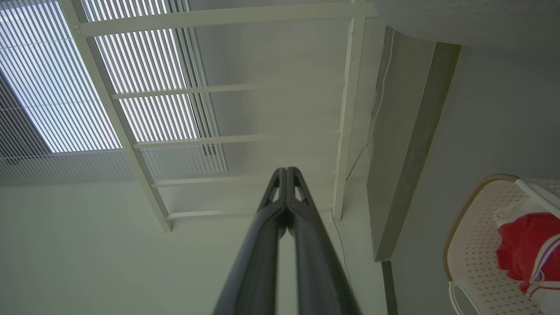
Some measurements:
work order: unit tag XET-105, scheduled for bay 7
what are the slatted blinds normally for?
they're used to control how much light comes through a window and to give some privacy.

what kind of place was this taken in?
it's indoors, in a room with light walls and a window with blinds.

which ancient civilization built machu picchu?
the inca built machu picchu in the 15th century.

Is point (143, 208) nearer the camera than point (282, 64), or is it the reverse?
Point (282, 64).

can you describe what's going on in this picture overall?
it's a sideways-looking view of part of a room, with a pale ladder-like frame against a light wall and bright window blinds in the upper left. a dark gripper pokes in from the bottom, and a container with red and white stuff in it sits at the lower right.

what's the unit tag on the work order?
XET-105

